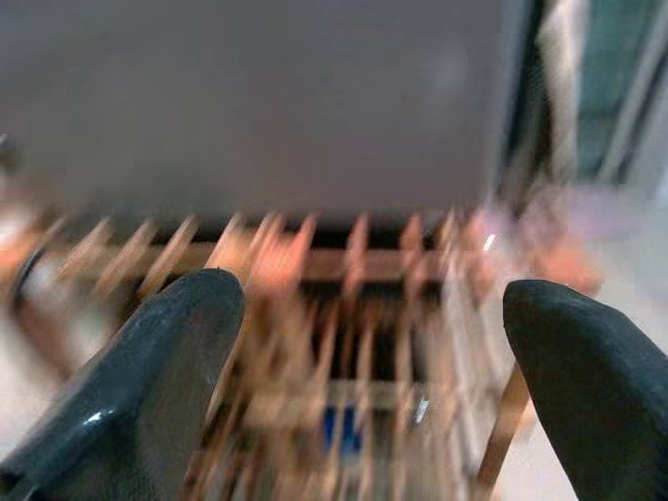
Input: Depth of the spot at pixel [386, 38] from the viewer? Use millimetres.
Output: 249 mm, roughly.
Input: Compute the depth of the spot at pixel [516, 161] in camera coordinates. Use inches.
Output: About 11.2 in.
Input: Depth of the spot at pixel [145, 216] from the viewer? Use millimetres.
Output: Depth: 346 mm.
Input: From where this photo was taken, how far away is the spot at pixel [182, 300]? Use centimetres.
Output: 7.6 cm from the camera.
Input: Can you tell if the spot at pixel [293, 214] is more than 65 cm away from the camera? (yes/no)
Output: no
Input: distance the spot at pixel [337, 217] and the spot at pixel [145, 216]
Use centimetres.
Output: Around 15.7 cm.
